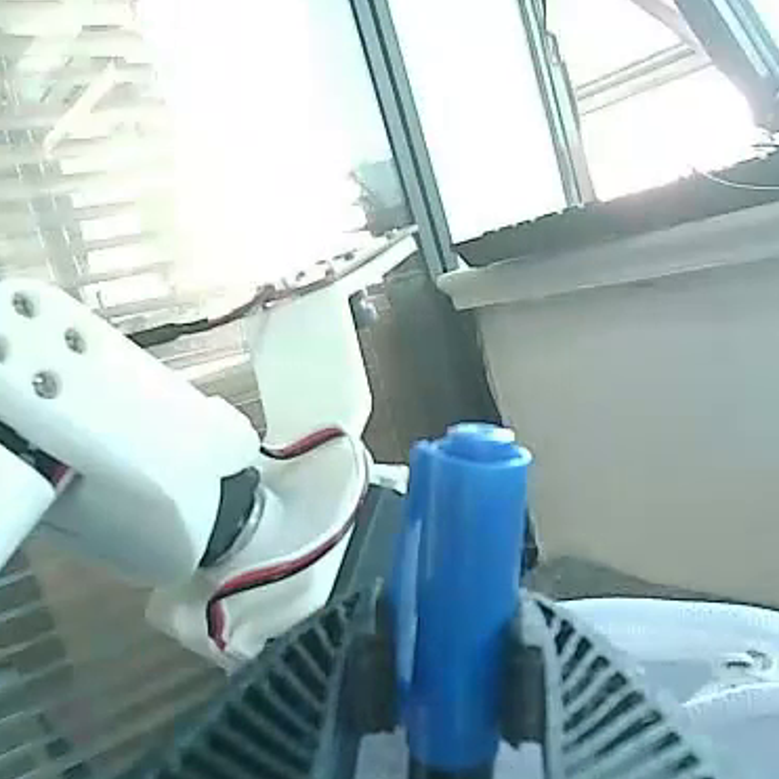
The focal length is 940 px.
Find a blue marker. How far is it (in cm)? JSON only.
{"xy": [460, 549], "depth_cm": 11.4}
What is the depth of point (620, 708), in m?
0.10
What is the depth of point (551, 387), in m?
0.78
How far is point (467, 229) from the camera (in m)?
0.81
